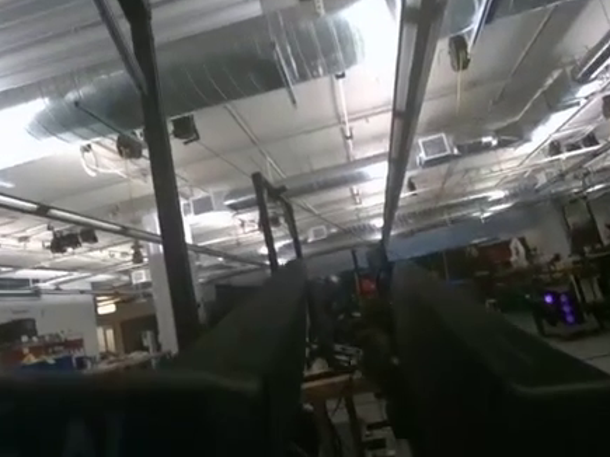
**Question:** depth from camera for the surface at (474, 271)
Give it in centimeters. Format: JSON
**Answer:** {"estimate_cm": 538.4}

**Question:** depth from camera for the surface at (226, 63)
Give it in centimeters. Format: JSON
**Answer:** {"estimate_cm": 272.0}

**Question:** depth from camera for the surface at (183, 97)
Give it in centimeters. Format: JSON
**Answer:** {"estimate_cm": 290.5}

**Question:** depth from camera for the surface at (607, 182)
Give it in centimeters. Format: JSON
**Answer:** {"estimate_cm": 550.0}

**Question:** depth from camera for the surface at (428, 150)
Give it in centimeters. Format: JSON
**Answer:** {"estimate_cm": 507.6}

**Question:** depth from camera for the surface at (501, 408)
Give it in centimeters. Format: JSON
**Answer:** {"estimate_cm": 6.0}

